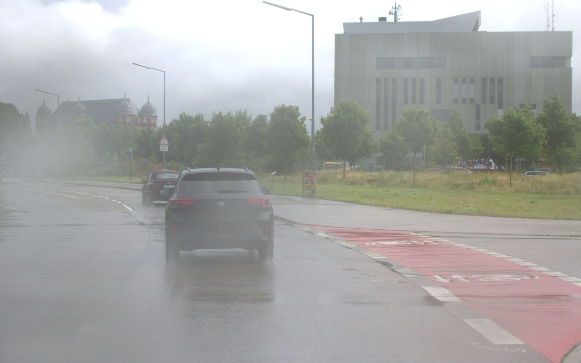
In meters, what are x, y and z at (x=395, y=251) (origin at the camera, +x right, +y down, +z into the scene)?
(1.97, 1.36, 19.14)

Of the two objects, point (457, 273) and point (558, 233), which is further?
point (558, 233)

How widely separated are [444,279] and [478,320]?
3834 mm

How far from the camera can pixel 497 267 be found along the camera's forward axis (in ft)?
52.4

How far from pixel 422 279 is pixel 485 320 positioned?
12.9ft

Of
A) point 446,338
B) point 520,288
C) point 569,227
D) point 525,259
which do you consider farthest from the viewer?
point 569,227

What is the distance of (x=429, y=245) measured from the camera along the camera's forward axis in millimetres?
20507

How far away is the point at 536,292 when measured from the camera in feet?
41.2

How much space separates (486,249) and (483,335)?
999 cm

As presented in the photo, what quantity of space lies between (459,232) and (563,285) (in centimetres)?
1097

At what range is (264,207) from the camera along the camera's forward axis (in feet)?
52.7

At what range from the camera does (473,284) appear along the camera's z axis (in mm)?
13686

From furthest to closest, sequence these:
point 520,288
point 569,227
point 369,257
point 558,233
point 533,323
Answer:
point 569,227, point 558,233, point 369,257, point 520,288, point 533,323

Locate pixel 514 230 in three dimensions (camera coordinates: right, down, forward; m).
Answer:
(5.42, 1.25, 24.90)

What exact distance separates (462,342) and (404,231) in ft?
52.3

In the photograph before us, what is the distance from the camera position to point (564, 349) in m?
8.61

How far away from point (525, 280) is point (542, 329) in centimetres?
415

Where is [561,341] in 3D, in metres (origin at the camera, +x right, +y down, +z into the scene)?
(2.36, 1.41, 8.98)

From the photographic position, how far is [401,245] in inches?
813

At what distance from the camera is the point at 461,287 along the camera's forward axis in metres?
13.2

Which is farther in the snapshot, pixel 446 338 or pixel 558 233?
pixel 558 233

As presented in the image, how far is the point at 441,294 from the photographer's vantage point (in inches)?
493

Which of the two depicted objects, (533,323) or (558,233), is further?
(558,233)
